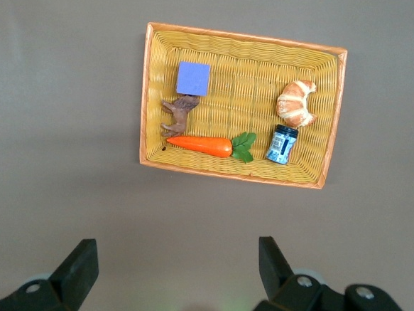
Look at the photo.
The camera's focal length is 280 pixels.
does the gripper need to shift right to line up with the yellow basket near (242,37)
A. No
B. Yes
B
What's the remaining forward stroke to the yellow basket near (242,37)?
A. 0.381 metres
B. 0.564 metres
A
